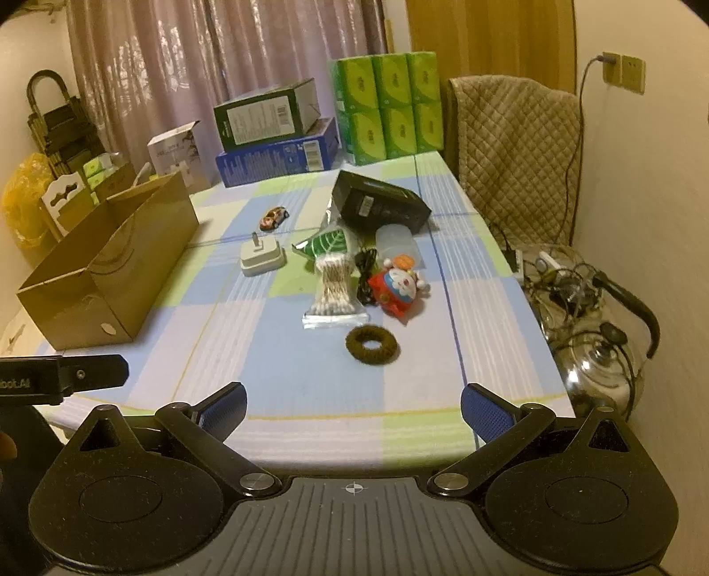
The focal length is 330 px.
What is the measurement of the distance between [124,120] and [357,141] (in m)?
1.784

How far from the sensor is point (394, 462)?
24.1 centimetres

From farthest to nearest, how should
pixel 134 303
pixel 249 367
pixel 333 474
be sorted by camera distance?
1. pixel 134 303
2. pixel 249 367
3. pixel 333 474

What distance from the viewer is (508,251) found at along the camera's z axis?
33.70 inches

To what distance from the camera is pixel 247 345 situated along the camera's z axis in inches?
14.14

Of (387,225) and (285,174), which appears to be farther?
(285,174)

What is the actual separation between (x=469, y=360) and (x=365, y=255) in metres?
0.191

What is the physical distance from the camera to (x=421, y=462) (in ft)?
0.780

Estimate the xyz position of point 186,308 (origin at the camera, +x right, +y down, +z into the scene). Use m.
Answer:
(-0.239, 0.002, 0.428)

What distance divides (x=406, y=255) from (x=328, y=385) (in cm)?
17.7

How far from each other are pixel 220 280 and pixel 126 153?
6.321 ft

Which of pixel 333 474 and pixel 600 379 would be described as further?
pixel 600 379

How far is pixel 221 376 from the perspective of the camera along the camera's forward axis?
328 millimetres

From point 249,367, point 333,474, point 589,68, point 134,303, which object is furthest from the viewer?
point 589,68

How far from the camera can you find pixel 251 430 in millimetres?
276

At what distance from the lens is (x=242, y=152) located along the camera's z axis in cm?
70.5

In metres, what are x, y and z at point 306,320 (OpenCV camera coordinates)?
(-0.054, 0.016, 0.375)

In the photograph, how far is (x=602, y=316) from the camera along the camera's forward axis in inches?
26.81

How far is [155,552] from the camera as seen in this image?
0.109 feet

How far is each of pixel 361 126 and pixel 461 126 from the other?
0.277 m

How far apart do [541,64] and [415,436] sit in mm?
999

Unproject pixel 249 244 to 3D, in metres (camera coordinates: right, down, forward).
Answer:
(-0.158, -0.093, 0.476)
